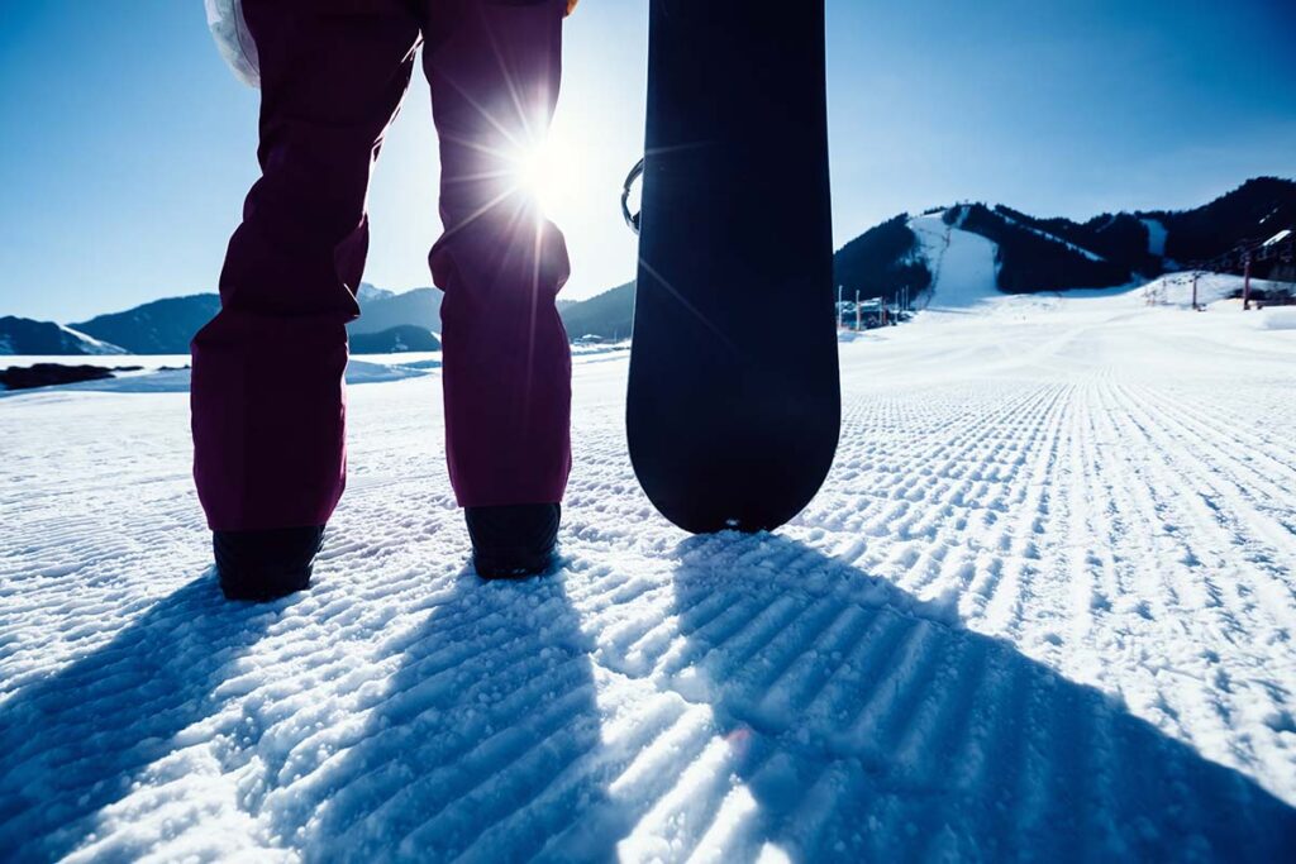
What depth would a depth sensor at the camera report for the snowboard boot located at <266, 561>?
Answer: approximately 34.2 inches
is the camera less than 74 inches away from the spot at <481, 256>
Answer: yes
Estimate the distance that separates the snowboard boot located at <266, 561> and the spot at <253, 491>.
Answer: approximately 3.5 inches
